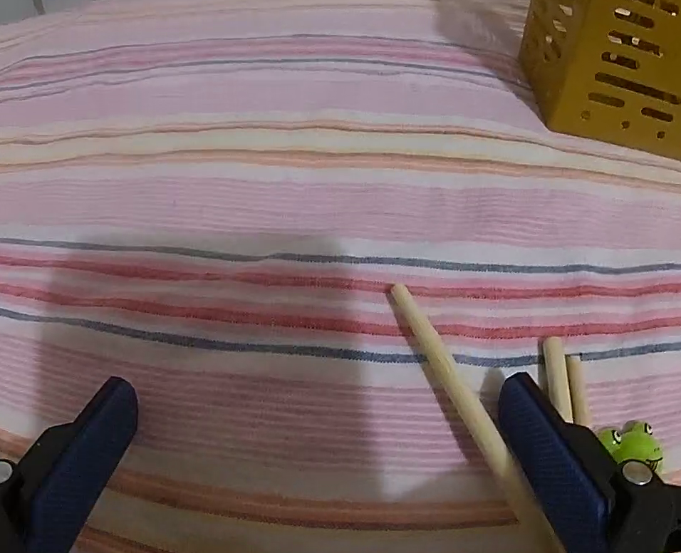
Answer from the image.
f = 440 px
In three-dimensional space, how far apart are the green frog-topped utensil located at [632, 441] and the spot at pixel [77, 447]? 13.4cm
In three-dimensional space, how far apart are the spot at pixel [127, 65] and the spot at pixel [511, 64]? 20.8cm
In three-dimensional space, how far apart are the spot at pixel [537, 452] and the spot at pixel [645, 415]? 5.1cm
In three-dimensional space, how far apart are the spot at pixel [70, 29] and the spot at pixel [161, 510]? 31.6cm
Which is closest to the camera between the spot at pixel [127, 65] and the spot at pixel [537, 452]? the spot at pixel [537, 452]
Is the green frog-topped utensil located at [632, 441] less than 20cm out from the lens? yes
